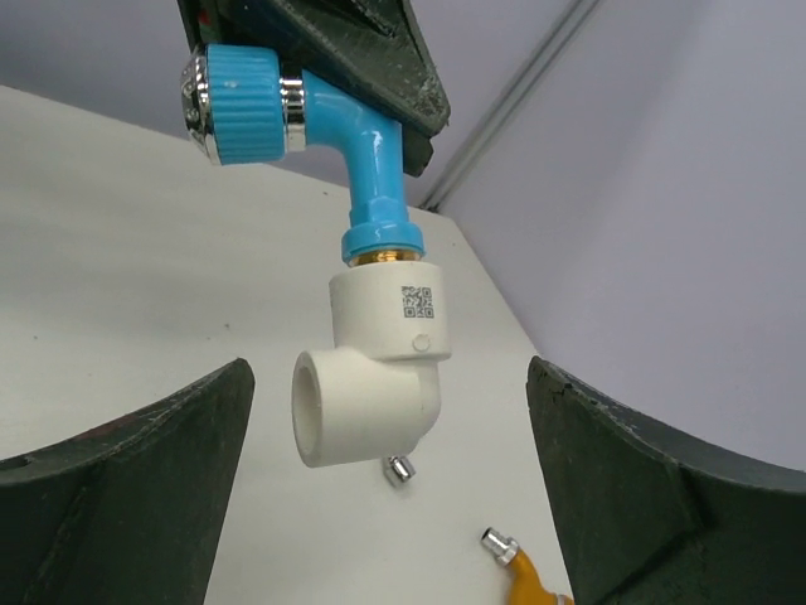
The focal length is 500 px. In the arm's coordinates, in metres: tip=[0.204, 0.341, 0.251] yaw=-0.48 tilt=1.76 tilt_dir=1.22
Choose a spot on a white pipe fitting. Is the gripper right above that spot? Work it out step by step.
White pipe fitting: pixel (365, 396)
Where the gripper would land: (390, 373)
Offset right in the picture ≈ -0.005 m
Offset up in the picture ≈ -0.009 m
Picture right, in the arm's axes = (cos(yaw), sin(yaw)) = (cos(-0.48), sin(-0.48)) = (0.887, -0.462)
Picture up, in the arm's axes = (-sin(yaw), cos(yaw)) = (0.462, 0.887)
Move = offset right · picture right + offset up · picture up = -0.005 · (0.887, -0.462) + (-0.009) · (0.462, 0.887) = (-0.009, -0.006) m
Target = tip + move = (0.204, 0.341) + (-0.009, -0.006) = (0.195, 0.335) m
Length of the move = √((-0.009)² + (-0.006)²) = 0.011 m
Lined up (within 0.02 m)? 0.011 < 0.02, so yes
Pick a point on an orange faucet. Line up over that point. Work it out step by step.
Orange faucet: pixel (530, 586)
Where the gripper would land: (390, 373)
Offset right in the picture ≈ 0.276 m
Offset up in the picture ≈ 0.078 m, after correcting for the viewing angle (in raw pixels, the point is below the landing spot)
Picture right, in the arm's axes = (cos(yaw), sin(yaw)) = (cos(-0.48), sin(-0.48)) = (0.887, -0.462)
Picture up, in the arm's axes = (-sin(yaw), cos(yaw)) = (0.462, 0.887)
Move = offset right · picture right + offset up · picture up = 0.276 · (0.887, -0.462) + 0.078 · (0.462, 0.887) = (0.281, -0.058) m
Target = tip + move = (0.204, 0.341) + (0.281, -0.058) = (0.485, 0.283) m
Length of the move = √(0.281² + (-0.058)²) = 0.287 m
Already lined up (within 0.02 m)? 0.287 ≥ 0.02, so no
